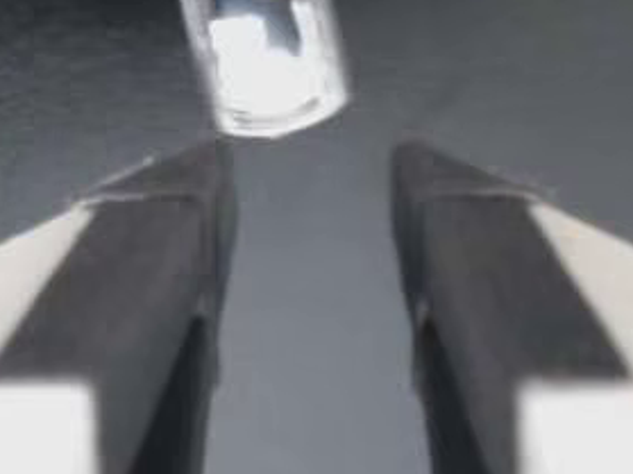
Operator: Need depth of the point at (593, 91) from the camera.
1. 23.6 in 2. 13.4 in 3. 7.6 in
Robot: 3
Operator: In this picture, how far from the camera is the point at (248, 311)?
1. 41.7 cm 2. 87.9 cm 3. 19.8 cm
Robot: 3
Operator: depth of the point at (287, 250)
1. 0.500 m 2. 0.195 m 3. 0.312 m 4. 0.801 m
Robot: 2
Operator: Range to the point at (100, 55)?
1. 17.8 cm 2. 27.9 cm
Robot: 1
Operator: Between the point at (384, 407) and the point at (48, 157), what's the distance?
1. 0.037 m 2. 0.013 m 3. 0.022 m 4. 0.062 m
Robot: 4
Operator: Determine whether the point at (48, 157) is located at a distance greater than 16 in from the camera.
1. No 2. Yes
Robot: 1
